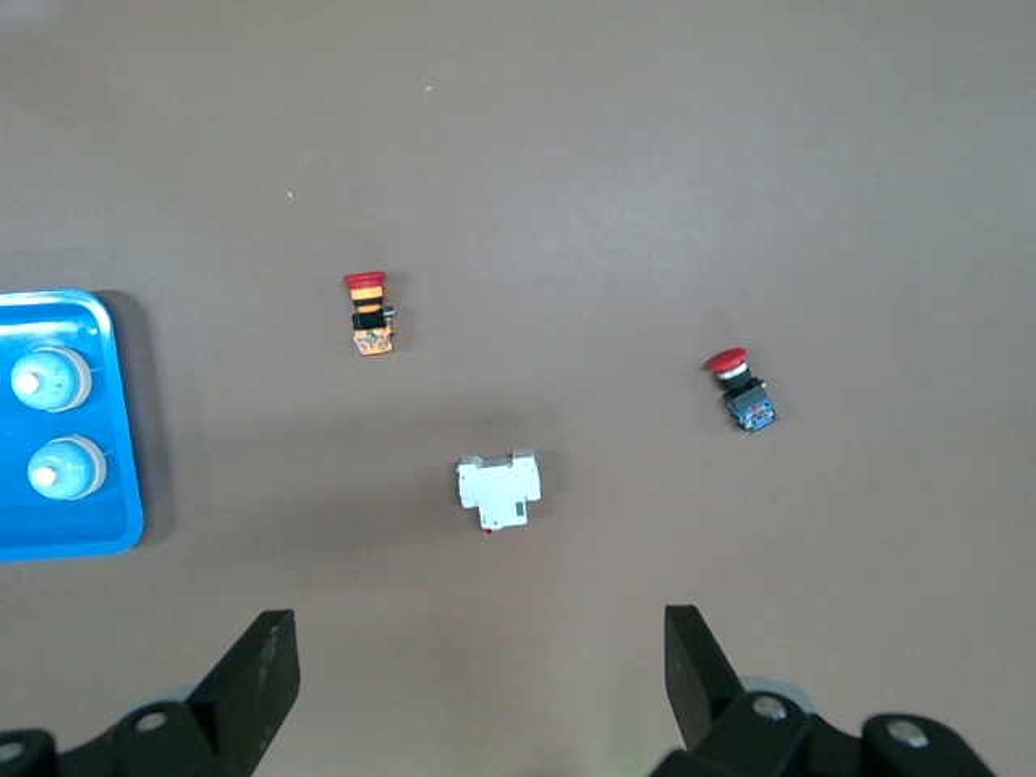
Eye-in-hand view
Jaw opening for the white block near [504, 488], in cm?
8.1
